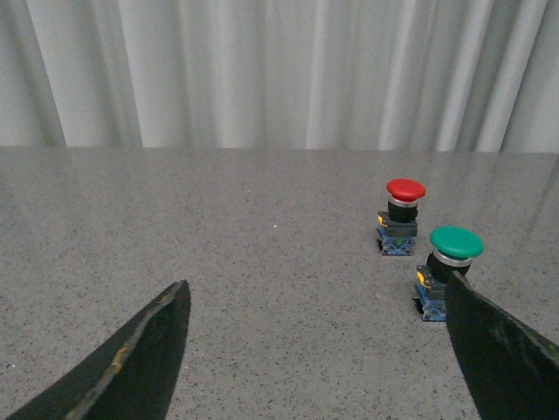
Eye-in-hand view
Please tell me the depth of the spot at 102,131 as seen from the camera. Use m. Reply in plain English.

The depth is 0.676 meters.

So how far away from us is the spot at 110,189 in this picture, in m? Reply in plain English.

Roughly 0.513 meters.

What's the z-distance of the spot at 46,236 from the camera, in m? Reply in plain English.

It's 0.400 meters away.

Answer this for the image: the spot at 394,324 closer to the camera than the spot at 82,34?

yes

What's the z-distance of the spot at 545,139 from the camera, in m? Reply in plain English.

The spot at 545,139 sits about 0.662 meters away.

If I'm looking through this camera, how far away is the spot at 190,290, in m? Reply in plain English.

Roughly 0.322 meters from the viewpoint.

